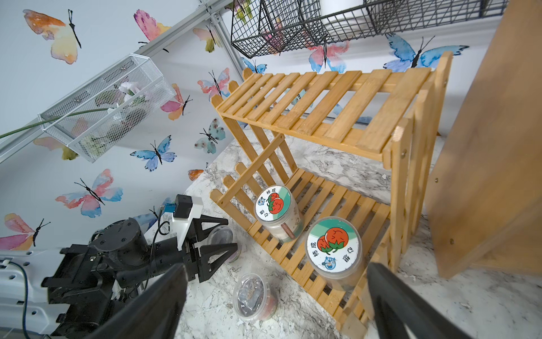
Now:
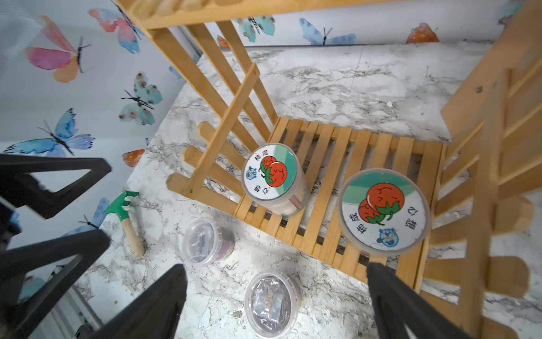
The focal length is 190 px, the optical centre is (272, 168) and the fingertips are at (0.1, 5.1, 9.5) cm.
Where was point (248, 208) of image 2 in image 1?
[258, 228]
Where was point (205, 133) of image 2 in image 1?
[239, 169]
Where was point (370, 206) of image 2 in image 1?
[325, 240]
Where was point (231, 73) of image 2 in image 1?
[264, 136]
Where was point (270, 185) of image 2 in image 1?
[270, 212]
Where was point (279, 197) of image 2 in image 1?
[273, 221]
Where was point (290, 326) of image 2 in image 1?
[258, 315]
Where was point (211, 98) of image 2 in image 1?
[247, 149]
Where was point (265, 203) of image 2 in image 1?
[264, 223]
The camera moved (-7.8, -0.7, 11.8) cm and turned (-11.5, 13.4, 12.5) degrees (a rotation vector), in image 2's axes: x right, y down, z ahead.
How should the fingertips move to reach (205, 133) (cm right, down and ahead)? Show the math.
Match in image 1: (239, 169)
Lens distortion: small
With the camera's turn undone = (239, 169) rotated by (11.5, -13.4, -12.5) degrees = (186, 142)
Shift in x = 186 - 205 = -19 px
Pixels from centre = 186 - 272 = -86 px
Depth = (focal length * move right - pixels from centre * move ahead) / shift = (190 * (-7.8) - (-86) * 11.8) / (-19) = (-1482 - (-1014.8)) / (-19) = -467.2 / (-19) = 24.6 cm
Right of the camera ~ -8.8 cm
Down from the camera ~ -4.3 cm
From the fingertips = (right, down, depth) - fingertips = (-8.8, -4.3, 24.6) - (0.1, 5.1, 9.5) = (-8.9, -9.4, 15.1) cm
Between the fingers? no
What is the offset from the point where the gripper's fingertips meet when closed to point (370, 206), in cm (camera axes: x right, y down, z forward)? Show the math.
Match in image 1: (325, 240)
Lens distortion: small
With the camera's turn undone = (325, 240) rotated by (11.5, -13.4, -12.5) degrees = (287, 190)
Shift in x = 287 - 370 = -83 px
Pixels from centre = 287 - 272 = 15 px
Depth = (focal length * move right - pixels from centre * move ahead) / shift = (190 * (-7.8) - 15 * 11.8) / (-83) = (-1482 - 177) / (-83) = -1659 / (-83) = 20.0 cm
Right of the camera ~ 10.3 cm
Down from the camera ~ 3.7 cm
From the fingertips = (right, down, depth) - fingertips = (10.3, 3.7, 20.0) - (0.1, 5.1, 9.5) = (10.2, -1.4, 10.5) cm
Between the fingers? no
